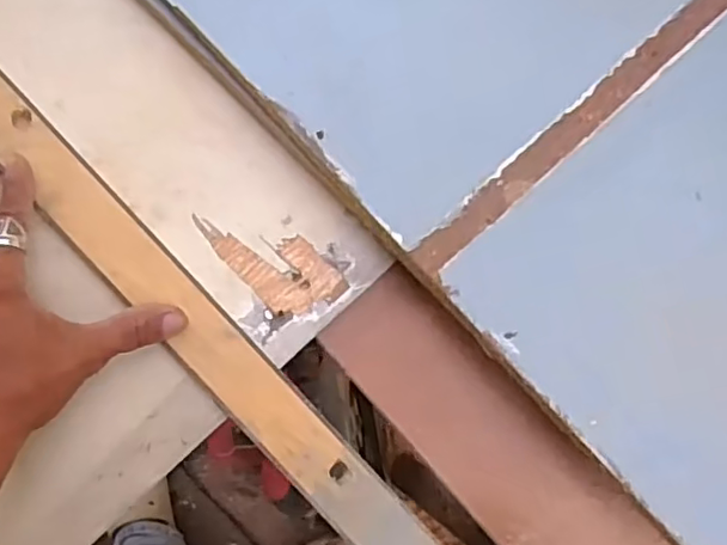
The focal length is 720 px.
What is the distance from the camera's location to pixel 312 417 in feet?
1.383

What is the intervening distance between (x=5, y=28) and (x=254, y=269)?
0.205 meters

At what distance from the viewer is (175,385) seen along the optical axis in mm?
409

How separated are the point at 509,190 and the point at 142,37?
23.4 centimetres

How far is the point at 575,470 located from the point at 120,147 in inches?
13.69

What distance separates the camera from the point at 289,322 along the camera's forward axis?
1.430ft

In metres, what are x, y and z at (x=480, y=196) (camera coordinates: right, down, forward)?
(0.058, -0.040, 0.423)

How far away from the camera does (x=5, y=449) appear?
0.322 meters

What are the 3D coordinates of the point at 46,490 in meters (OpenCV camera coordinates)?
(-0.187, 0.129, 0.385)

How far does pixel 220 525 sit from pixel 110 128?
0.774 m

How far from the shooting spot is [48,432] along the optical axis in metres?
0.384

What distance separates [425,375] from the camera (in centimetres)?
47.1

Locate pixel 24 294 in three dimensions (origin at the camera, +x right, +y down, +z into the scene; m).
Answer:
(-0.177, 0.011, 0.347)

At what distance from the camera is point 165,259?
0.407 metres

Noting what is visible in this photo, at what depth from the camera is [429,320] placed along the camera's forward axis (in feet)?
1.549

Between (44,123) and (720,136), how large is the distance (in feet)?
1.258

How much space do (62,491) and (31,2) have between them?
0.293 meters

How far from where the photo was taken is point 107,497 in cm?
39.9
